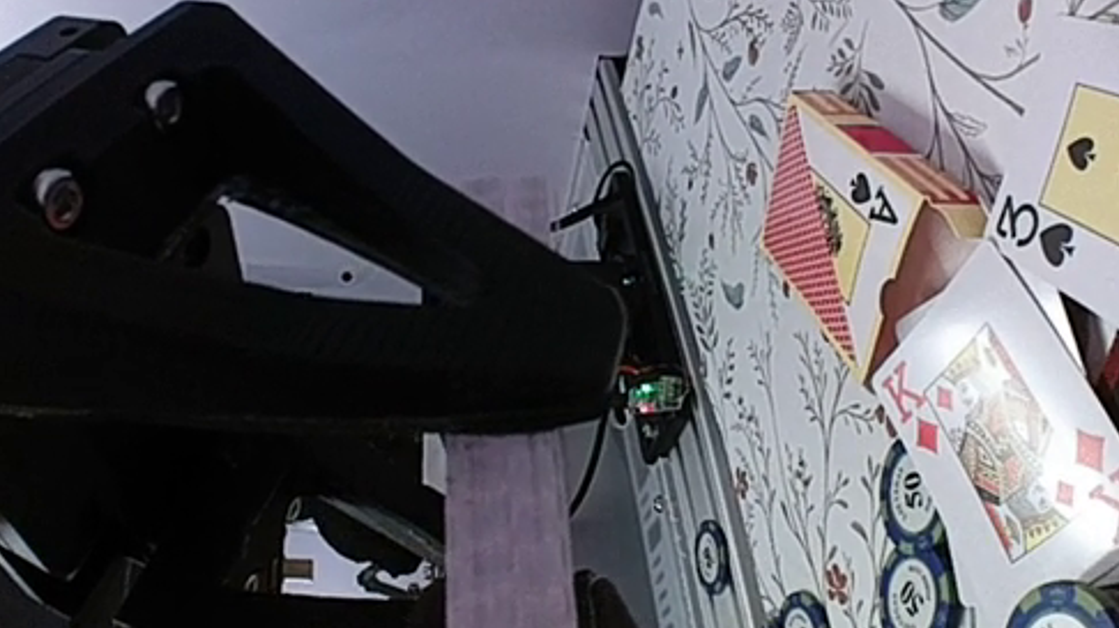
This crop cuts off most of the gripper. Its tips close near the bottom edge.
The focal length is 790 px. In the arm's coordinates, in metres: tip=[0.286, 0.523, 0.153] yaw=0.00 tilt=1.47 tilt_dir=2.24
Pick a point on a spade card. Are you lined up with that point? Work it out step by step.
Spade card: pixel (1117, 201)
Going straight down, the gripper lands at: (521, 610)
Error right in the image ~ 0.004 m
Error up in the image ~ 0.065 m
Image right, in the arm's axes = (cos(yaw), sin(yaw)) = (cos(0.00), sin(0.00)) = (1.000, 0.000)
Image up, in the arm's axes = (-sin(yaw), cos(yaw)) = (0.000, 1.000)
Move = error right * image right + error up * image up = 0.004 * (1.000, 0.000) + 0.065 * (0.000, 1.000) = (0.004, 0.065) m
Goal = tip + move = (0.286, 0.523) + (0.004, 0.065) = (0.290, 0.588) m
Length of the move = sqrt(0.004**2 + 0.065**2) = 0.065 m
Lined up (within 0.02 m)? 0.065 >= 0.02, so no
